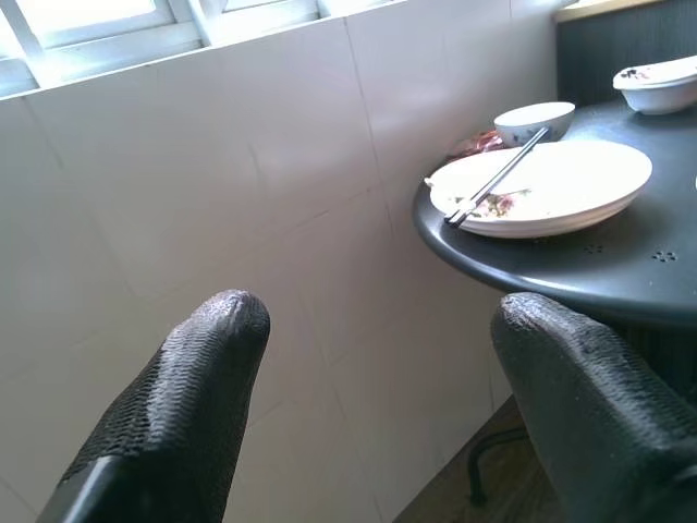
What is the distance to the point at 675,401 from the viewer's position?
60 mm

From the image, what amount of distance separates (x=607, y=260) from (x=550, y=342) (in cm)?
32.7

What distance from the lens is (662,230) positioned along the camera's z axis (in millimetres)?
376

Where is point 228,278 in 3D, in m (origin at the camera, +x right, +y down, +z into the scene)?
(-0.146, 0.022, 0.521)

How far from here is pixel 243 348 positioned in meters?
0.085

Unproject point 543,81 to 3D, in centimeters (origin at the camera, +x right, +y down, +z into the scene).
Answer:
(37.5, -34.9, 86.2)

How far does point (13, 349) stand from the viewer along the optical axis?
402 millimetres

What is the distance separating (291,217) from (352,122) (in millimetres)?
154

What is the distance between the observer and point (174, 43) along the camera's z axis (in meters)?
0.506

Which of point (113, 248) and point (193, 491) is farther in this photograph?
point (113, 248)

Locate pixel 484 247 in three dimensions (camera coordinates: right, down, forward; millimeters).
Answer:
(129, -12, 432)

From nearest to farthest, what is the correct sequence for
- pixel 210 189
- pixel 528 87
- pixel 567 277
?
pixel 567 277
pixel 210 189
pixel 528 87

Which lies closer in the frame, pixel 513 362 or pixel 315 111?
pixel 513 362

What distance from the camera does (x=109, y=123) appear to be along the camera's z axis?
41.4 centimetres

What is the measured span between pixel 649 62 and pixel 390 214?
553mm

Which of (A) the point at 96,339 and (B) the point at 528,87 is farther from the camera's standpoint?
(B) the point at 528,87

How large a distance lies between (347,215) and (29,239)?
0.363 m

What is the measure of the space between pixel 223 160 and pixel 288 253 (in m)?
0.142

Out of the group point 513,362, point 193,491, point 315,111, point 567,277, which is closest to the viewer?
point 193,491

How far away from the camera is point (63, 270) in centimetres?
41.4

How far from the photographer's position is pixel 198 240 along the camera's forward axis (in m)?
0.489

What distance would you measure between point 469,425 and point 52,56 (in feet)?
3.055

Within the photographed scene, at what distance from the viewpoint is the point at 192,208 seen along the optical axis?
478 mm
